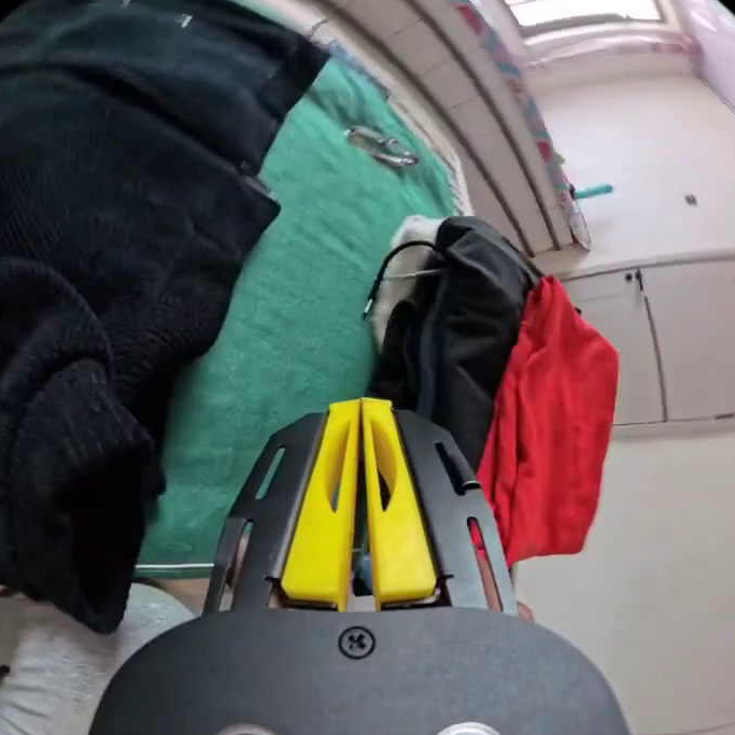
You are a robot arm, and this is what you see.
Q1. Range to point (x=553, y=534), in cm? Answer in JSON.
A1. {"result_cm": 27.6}

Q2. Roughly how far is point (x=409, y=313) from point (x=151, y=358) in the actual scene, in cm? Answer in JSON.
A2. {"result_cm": 24.5}

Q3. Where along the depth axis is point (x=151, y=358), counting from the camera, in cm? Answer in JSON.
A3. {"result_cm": 14.1}

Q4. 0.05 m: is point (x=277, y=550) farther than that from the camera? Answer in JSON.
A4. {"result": true}

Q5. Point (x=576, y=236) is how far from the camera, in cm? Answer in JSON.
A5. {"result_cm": 158.6}

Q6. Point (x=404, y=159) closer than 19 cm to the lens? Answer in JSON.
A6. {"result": false}

